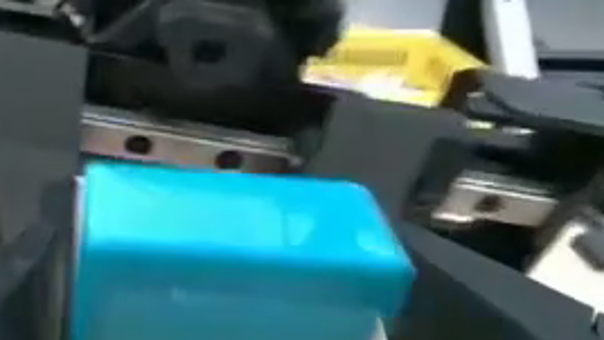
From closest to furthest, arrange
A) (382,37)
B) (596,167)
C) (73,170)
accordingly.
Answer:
(73,170)
(596,167)
(382,37)

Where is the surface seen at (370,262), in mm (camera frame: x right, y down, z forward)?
(7, 10, 87)

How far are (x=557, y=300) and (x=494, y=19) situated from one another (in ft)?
1.590

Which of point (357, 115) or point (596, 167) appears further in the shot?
point (596, 167)

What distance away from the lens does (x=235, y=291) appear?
84 mm

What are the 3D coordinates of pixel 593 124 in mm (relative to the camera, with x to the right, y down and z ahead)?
(57, -9, 160)

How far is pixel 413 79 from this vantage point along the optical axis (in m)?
0.568

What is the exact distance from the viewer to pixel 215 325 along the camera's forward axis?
0.279ft

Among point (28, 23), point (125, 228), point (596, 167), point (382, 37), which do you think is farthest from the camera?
point (382, 37)

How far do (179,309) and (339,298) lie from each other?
0.018 meters

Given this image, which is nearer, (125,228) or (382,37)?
(125,228)

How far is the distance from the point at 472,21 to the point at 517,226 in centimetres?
40.7

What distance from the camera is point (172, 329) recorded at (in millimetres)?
84

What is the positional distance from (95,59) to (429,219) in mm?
74

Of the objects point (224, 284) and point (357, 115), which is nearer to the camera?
point (224, 284)

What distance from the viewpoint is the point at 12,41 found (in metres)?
0.122

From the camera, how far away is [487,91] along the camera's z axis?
0.159m

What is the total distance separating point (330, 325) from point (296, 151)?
7.2 centimetres

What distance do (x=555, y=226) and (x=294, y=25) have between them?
0.242 ft

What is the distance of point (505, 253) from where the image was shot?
0.189 metres

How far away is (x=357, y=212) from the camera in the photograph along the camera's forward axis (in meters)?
0.093

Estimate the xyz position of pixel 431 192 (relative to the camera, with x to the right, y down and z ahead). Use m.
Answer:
(0.024, 0.004, 0.150)

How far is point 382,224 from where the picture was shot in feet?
0.305
